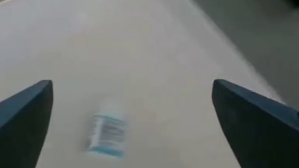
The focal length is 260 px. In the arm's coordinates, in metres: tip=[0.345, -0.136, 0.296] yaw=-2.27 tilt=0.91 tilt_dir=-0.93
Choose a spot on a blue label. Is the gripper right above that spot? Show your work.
Blue label: pixel (107, 134)
Spot straight below the gripper: (66, 165)
Offset right in the image ≈ 0.051 m
Offset up in the image ≈ 0.040 m
Image right, in the arm's axes = (cos(yaw), sin(yaw)) = (cos(-2.27), sin(-2.27)) = (-0.644, -0.765)
Image up, in the arm's axes = (-sin(yaw), cos(yaw)) = (0.765, -0.644)
Move = offset right × image right + offset up × image up = 0.051 × (-0.644, -0.765) + 0.040 × (0.765, -0.644) = (-0.002, -0.065) m
Goal = tip + move = (0.345, -0.136) + (-0.002, -0.065) = (0.343, -0.201) m
Length of the move = √((-0.002)² + (-0.065)²) = 0.065 m
Lined up (within 0.02 m)? 0.065 ≥ 0.02, so no
